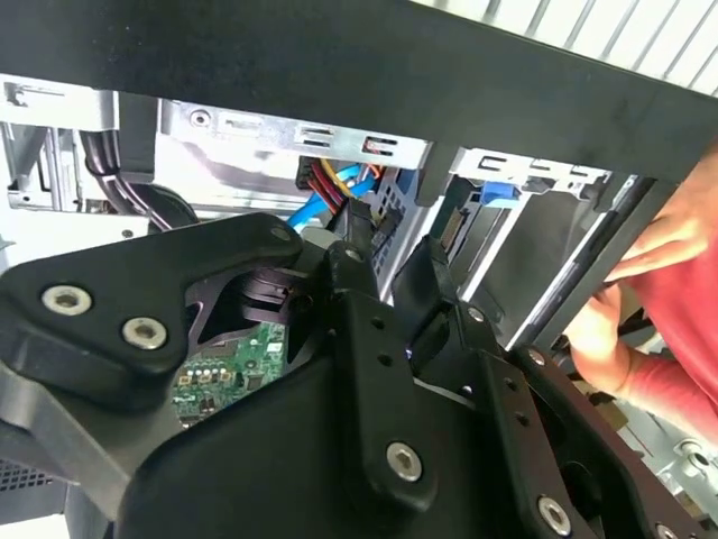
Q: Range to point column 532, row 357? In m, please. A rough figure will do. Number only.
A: 0.12
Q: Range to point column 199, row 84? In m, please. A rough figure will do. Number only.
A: 0.11
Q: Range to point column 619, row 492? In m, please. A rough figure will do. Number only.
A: 0.09
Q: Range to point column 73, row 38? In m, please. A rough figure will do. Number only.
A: 0.10
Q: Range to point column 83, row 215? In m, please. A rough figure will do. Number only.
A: 0.13
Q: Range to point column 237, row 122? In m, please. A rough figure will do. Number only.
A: 0.12
